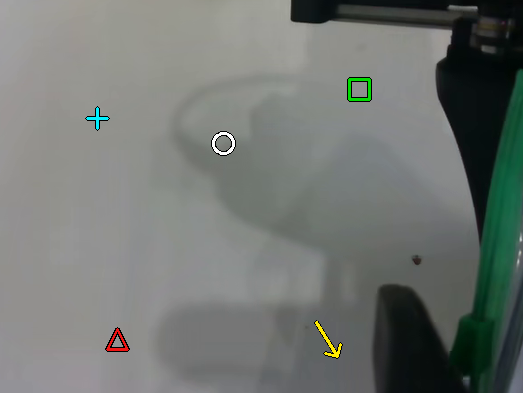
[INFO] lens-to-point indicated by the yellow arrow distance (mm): 247
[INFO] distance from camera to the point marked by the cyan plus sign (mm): 275
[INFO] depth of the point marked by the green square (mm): 280
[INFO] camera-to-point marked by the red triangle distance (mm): 247
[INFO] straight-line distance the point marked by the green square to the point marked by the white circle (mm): 75
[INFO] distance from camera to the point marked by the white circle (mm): 272
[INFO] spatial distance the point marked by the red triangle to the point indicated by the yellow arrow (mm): 99
